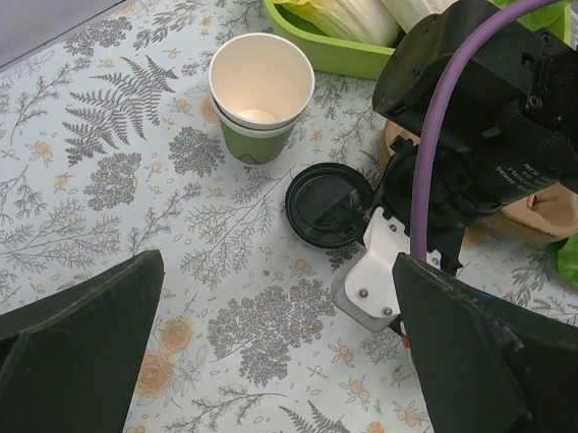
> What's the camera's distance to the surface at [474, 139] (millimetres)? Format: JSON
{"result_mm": 215}
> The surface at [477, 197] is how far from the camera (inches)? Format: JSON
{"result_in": 9.9}
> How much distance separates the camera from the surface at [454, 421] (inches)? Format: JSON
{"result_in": 3.9}
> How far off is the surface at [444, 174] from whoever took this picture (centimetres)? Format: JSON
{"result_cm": 25.9}
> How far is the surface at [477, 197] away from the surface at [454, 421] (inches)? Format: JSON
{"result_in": 7.1}
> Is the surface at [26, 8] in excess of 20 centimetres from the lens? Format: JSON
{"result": true}
